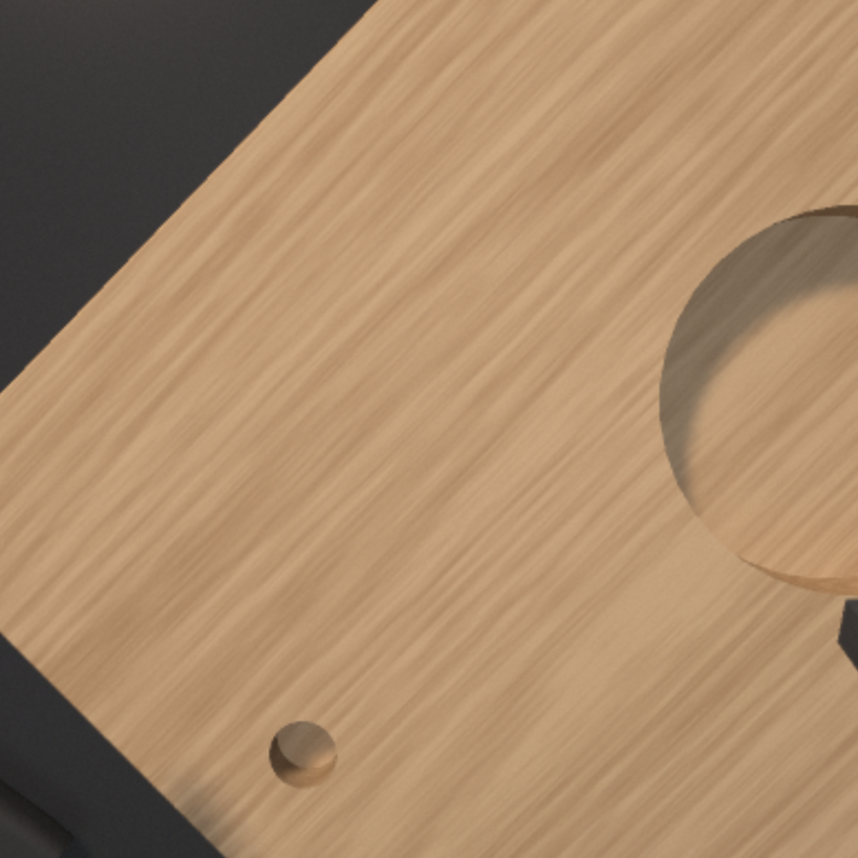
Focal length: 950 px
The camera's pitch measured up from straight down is 4°.
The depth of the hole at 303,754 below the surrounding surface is 0.7 cm.
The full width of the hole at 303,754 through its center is 1.0 cm.
